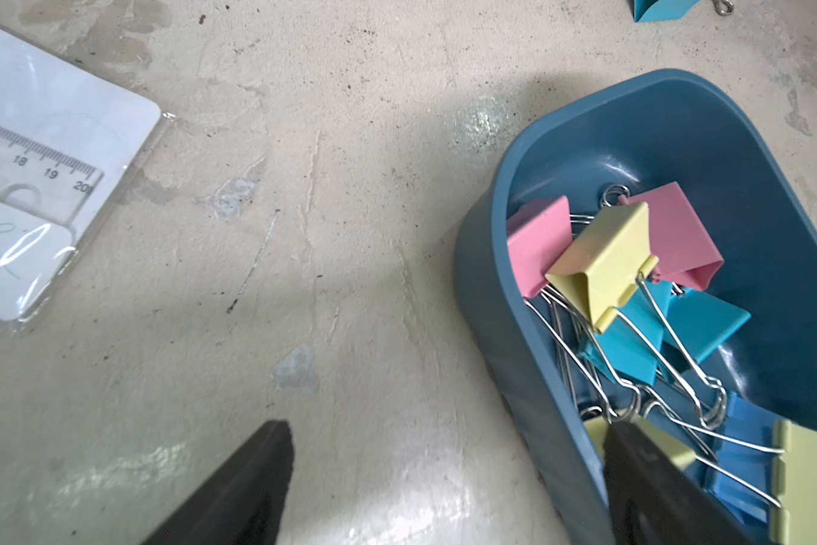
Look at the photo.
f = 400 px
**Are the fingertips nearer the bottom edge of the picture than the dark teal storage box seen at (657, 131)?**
Yes.

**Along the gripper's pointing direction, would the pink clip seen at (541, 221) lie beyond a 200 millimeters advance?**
no

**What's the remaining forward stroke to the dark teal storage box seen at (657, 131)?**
About 14.5 centimeters, forward only.

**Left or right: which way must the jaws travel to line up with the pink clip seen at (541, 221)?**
Should be right.

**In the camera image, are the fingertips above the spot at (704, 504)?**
Yes.

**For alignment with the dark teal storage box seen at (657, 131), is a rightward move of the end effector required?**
yes

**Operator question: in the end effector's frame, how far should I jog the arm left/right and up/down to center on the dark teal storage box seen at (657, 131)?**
It's 10.5 centimeters to the right and 2.9 centimeters up in the gripper's frame.

